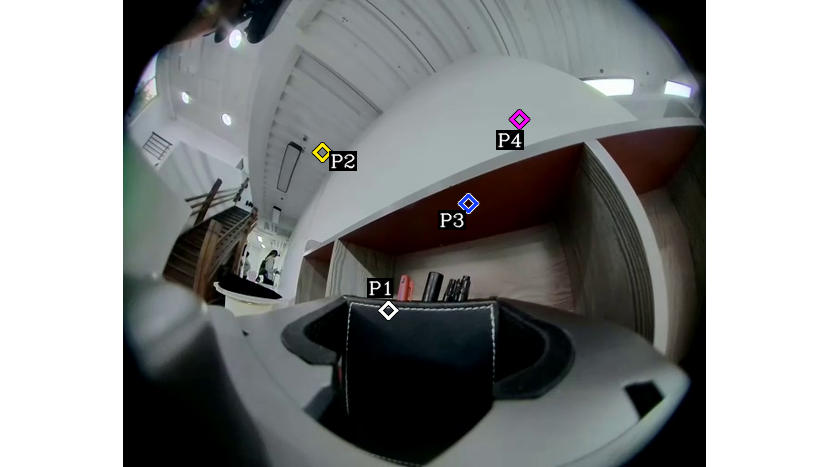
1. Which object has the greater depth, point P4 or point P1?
Point P4
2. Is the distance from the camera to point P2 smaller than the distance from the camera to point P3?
No
